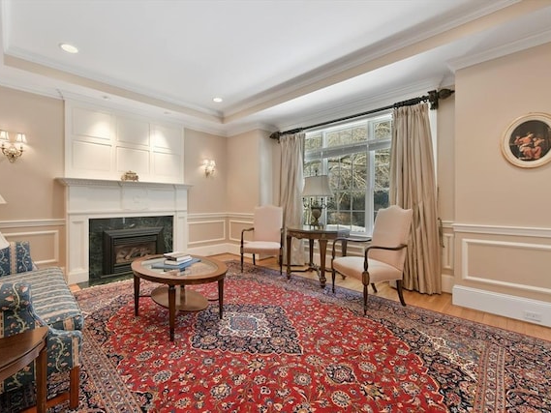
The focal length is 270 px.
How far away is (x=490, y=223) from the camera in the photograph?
2.85 metres

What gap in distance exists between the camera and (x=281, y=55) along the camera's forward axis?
324 centimetres

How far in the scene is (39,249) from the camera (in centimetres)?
350

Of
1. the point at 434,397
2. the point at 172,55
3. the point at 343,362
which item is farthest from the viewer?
the point at 172,55

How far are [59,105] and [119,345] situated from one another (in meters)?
3.48

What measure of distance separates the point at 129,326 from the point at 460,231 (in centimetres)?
347

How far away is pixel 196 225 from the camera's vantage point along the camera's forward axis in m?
5.31

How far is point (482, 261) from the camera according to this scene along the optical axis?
9.51 ft

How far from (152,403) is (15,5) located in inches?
133

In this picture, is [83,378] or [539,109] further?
[539,109]

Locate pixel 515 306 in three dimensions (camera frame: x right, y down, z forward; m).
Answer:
(2.29, 0.95, 2.69)

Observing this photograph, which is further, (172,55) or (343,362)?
(172,55)

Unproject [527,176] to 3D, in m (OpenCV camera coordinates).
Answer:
(2.36, -0.28, 2.65)

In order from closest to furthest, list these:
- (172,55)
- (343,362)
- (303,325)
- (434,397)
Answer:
(434,397) → (343,362) → (303,325) → (172,55)

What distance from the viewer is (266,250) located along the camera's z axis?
158 inches

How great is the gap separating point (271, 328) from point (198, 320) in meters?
0.69

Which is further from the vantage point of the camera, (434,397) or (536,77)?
(536,77)

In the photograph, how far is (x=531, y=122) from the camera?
2.62m

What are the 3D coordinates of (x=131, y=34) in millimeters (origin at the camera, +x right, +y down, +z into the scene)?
(-1499, -1785, 2739)

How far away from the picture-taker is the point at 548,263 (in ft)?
8.41

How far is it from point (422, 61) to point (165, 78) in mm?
3239

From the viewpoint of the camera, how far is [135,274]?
242 centimetres

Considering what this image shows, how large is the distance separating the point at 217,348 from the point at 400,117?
3.47 m
